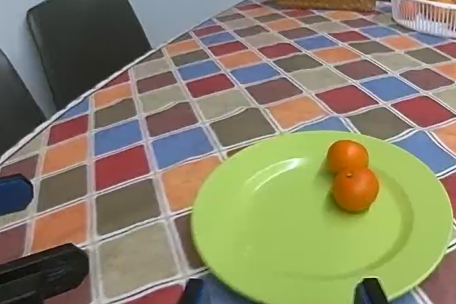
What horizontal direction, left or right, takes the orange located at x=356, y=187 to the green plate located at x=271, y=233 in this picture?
left
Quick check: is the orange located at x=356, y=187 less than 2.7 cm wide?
No.
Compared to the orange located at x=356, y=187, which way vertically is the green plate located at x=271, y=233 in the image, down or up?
down
